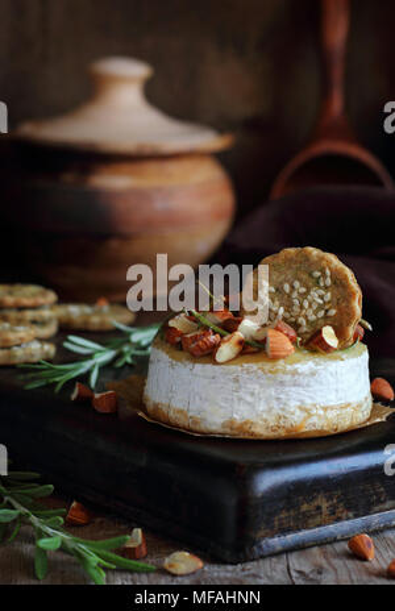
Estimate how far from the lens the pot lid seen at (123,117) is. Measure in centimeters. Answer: 114.3cm.
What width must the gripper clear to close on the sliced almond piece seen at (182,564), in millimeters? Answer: 10mm.
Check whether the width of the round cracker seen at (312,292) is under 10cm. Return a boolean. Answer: True
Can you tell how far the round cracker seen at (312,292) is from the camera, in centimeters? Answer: 73.2cm.
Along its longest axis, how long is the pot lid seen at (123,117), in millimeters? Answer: 157mm.
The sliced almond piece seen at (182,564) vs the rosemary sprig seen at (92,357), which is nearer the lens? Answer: The sliced almond piece.
